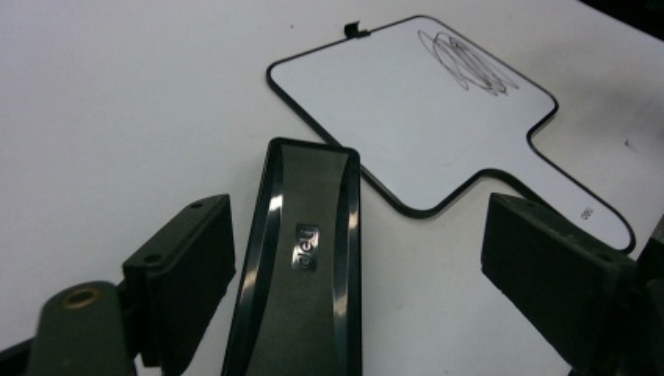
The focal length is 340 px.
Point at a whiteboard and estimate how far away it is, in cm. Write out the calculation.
Position in the image: (401, 93)
Endpoints: (319, 49), (619, 249)
Apparent size = sqrt((619 - 319)^2 + (249 - 49)^2) = 361 px
True size: about 25.3 cm
Depth = focal length * true size / apparent size = 340 * 25.3 / 361 = 23.8 cm
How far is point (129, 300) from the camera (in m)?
0.07
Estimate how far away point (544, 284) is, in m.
0.08
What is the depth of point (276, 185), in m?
0.16
